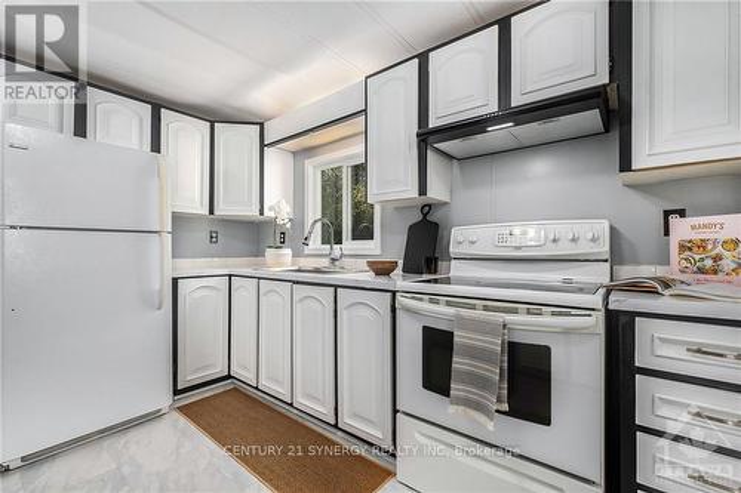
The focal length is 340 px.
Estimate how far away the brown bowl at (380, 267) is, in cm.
196.4
